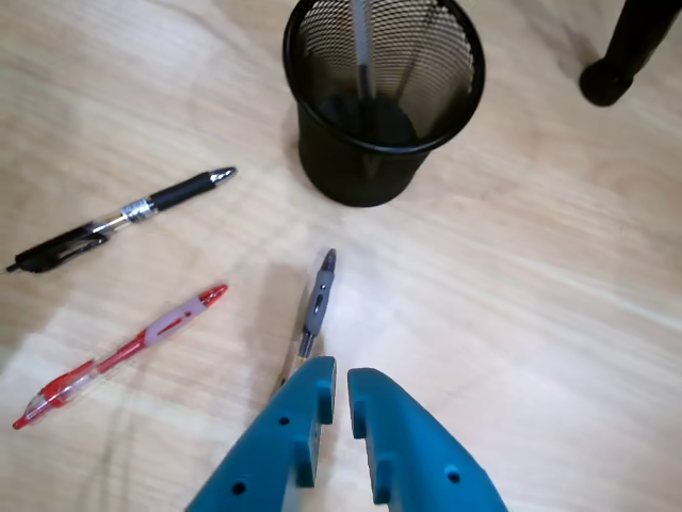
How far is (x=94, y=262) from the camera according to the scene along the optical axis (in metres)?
0.20

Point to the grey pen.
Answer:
[317, 304]

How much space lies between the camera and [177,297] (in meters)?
0.20

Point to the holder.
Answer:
[362, 160]

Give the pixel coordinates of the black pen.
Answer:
(129, 209)

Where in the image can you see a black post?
[629,44]
